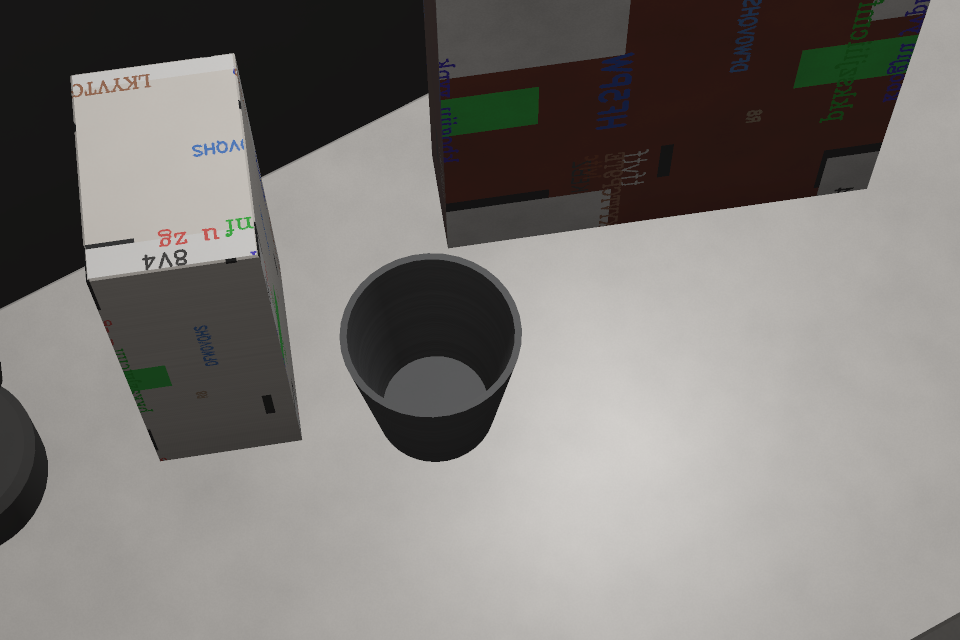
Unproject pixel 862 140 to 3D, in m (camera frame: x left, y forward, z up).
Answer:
(-0.176, 0.888, 0.082)

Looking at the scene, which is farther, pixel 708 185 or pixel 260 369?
pixel 708 185

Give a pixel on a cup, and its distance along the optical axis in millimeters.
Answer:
(431,352), 886 millimeters

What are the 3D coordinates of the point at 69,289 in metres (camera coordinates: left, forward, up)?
(0.193, 0.910, 0.014)

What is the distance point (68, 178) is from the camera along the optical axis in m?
1.006

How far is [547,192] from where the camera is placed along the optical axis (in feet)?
2.903

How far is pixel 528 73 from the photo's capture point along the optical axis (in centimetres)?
79.5

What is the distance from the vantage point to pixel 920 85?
3.140 ft

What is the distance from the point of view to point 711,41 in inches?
31.29

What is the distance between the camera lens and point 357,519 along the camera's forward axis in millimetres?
858

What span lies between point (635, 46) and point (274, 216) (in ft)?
0.727

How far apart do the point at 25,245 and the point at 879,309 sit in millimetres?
451

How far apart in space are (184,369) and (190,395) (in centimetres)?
2.6

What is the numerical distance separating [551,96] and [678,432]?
6.64 inches

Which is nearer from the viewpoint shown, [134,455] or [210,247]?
[210,247]

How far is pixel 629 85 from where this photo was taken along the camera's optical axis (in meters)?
0.815

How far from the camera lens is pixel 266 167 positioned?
1102 mm

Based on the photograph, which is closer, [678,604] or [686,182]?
[678,604]
